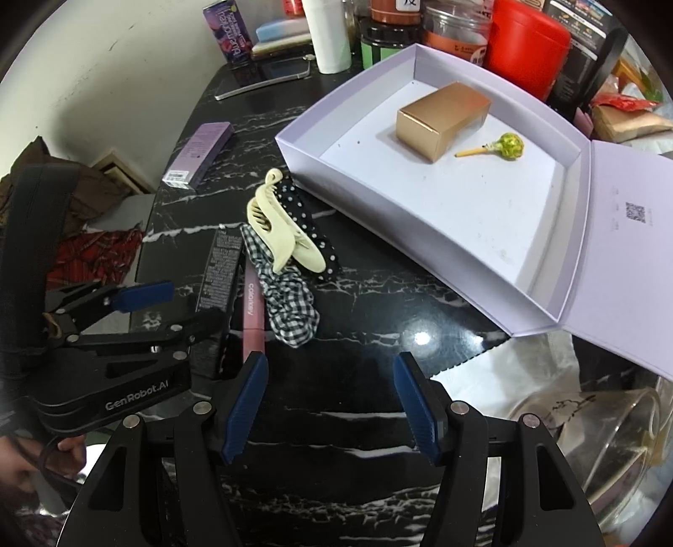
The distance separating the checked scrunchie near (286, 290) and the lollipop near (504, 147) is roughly 233 millimeters.
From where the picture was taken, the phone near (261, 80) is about 268 millimeters away.
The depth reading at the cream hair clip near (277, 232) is 154 millimeters.
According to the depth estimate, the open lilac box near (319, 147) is 202 millimeters from the camera.
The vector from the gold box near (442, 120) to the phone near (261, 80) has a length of 266 millimeters.
